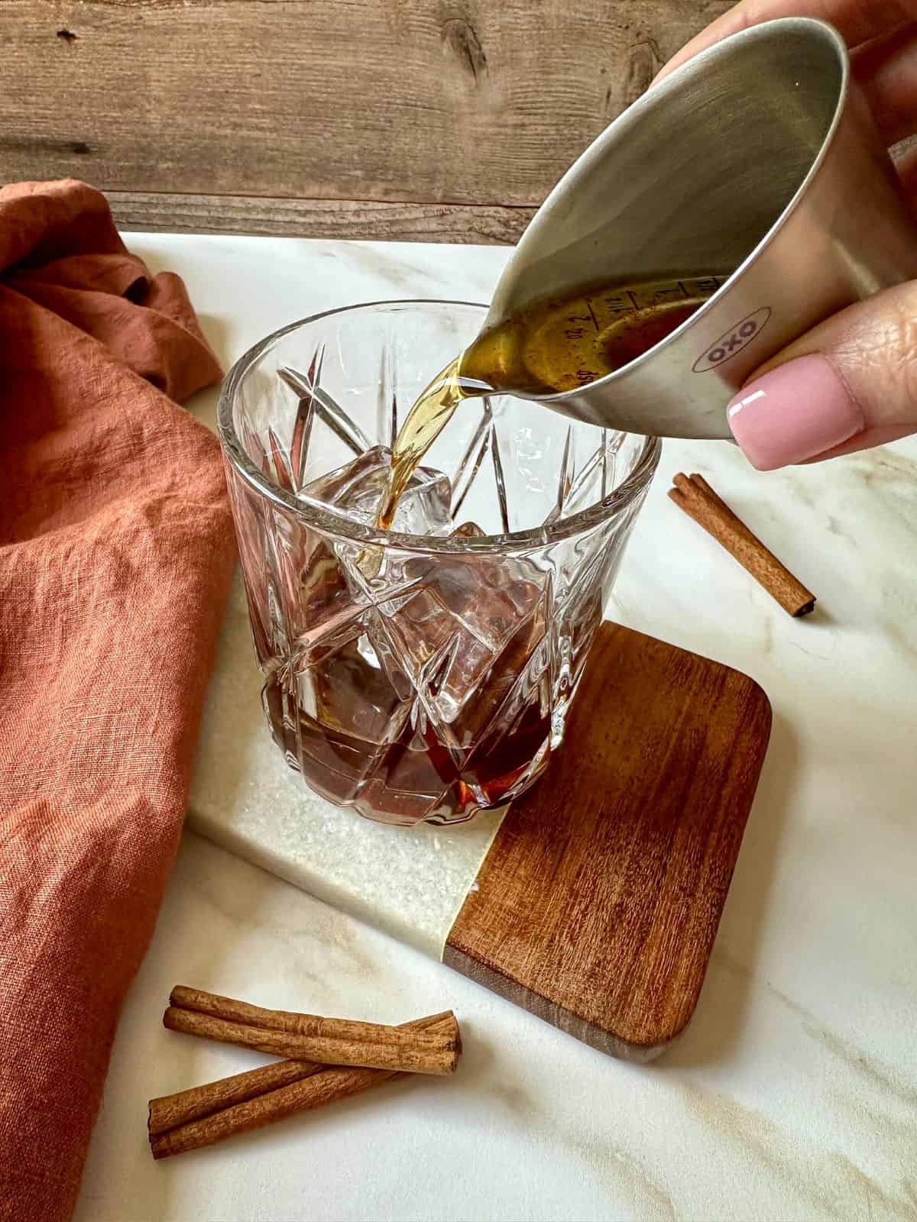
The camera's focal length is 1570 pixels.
Prompt: Checking: how far is the spot at 300,1038 from my camera right now? Roughly is fine.
Response: Approx. 345 mm

Prompt: At what distance from the camera does the cinnamon stick @ 262,1097 appear? Roughly is fine.
Response: Approx. 338 mm

Prompt: depth from camera for the spot at 121,929
Roughly is fine.
Response: Approx. 350 mm

Prompt: Compute the norm of the vector from the cinnamon stick @ 262,1097 to the marble and wood serving board @ 568,848. Roughly is fine.
Response: Approx. 94 mm

Prompt: What is the distance between the spot at 81,1014 and the spot at 615,666, measured point to point? Roughly is fine.
Response: Approx. 168 mm

Prompt: The marble and wood serving board is how far from the camera? Roughly is fine.
Response: Approx. 381 mm

